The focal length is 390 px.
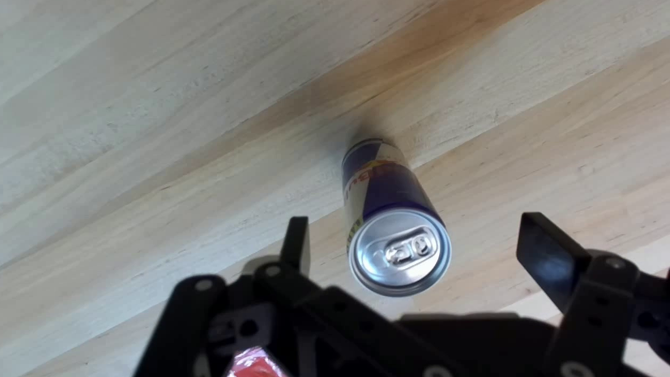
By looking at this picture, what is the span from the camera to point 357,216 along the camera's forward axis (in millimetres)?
190

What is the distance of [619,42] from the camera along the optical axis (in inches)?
10.93

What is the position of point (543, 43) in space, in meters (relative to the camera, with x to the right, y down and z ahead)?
(0.148, -0.104, 0.278)

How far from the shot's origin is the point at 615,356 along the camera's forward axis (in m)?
0.07

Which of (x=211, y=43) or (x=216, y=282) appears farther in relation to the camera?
(x=211, y=43)

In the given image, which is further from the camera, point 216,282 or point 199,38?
point 199,38

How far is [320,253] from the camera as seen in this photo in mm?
339

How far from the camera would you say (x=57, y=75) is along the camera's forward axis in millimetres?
284

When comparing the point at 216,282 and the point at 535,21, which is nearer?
the point at 216,282

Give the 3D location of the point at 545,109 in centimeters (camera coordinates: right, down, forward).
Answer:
(15.9, -5.9, 29.5)

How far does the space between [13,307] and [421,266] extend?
1.246 ft

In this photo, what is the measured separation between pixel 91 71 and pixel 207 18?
0.09m

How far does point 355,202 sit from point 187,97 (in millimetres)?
164

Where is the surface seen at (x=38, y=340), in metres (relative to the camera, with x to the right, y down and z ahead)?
(-0.279, 0.143, 0.372)

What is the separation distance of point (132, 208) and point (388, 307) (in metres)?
0.24

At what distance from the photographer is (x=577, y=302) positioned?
9.2cm

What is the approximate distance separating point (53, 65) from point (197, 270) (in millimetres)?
190

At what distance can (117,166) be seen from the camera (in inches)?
12.19

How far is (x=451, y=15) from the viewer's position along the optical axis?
271 mm

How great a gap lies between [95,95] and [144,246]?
126 millimetres

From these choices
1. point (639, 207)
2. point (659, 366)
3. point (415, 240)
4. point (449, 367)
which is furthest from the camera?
point (659, 366)

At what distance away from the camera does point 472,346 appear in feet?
0.29

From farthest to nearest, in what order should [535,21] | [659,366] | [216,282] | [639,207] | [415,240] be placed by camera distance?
[659,366] > [639,207] > [535,21] > [415,240] > [216,282]
